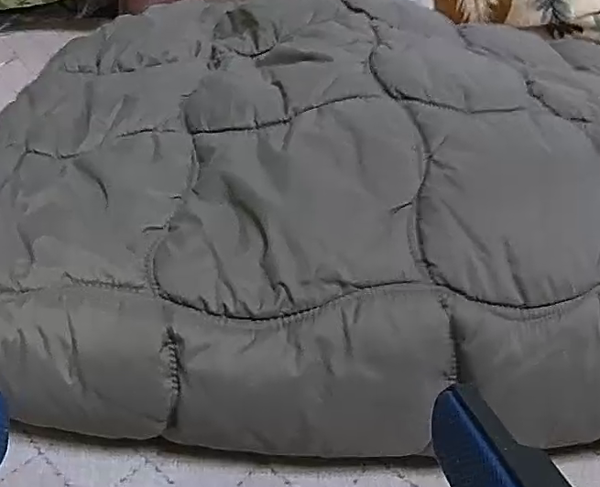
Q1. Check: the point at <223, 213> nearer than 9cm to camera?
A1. nope

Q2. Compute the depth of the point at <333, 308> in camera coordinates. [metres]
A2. 0.189m

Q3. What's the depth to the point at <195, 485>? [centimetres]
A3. 21.0cm

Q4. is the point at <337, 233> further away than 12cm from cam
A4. yep

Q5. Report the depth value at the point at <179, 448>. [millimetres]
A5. 223mm

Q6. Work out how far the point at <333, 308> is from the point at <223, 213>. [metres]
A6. 0.057m

